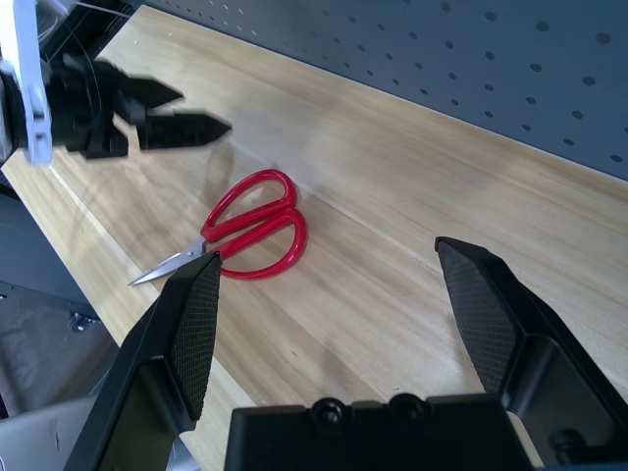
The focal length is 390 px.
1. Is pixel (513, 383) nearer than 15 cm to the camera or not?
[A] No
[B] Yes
B
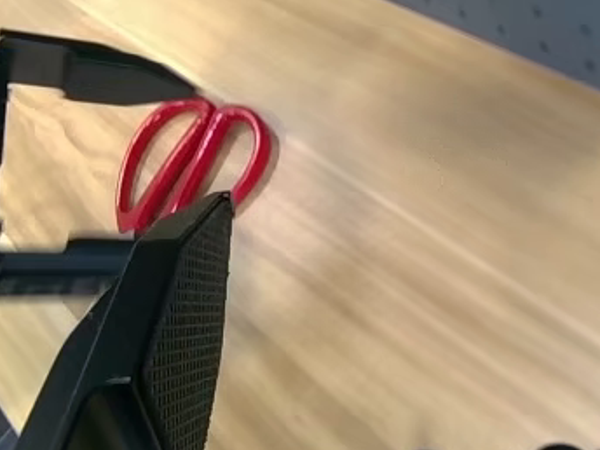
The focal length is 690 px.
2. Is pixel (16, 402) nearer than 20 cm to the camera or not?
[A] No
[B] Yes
A
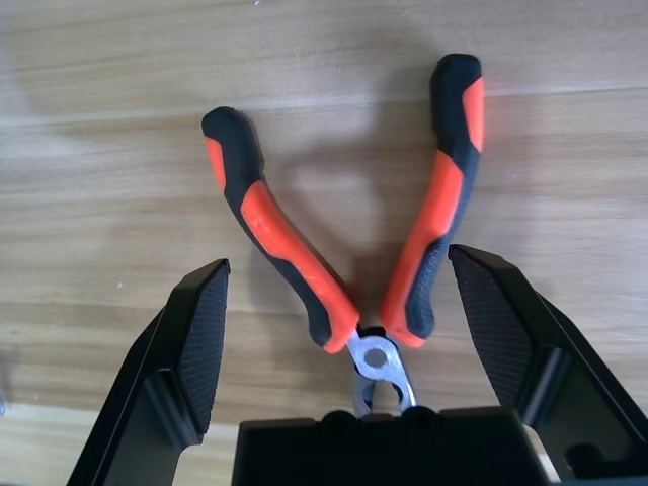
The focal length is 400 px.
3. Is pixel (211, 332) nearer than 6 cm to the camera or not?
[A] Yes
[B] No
B
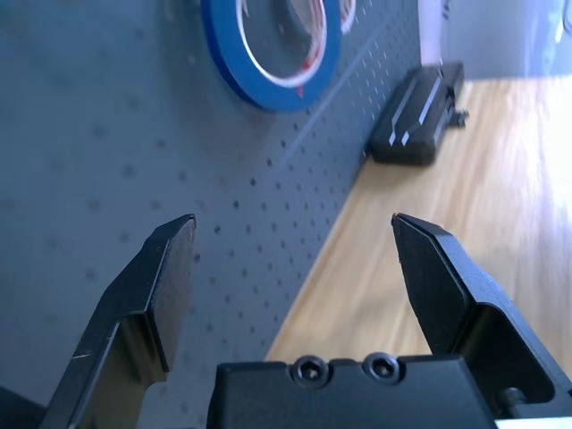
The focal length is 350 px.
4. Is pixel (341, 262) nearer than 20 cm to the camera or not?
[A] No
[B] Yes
A
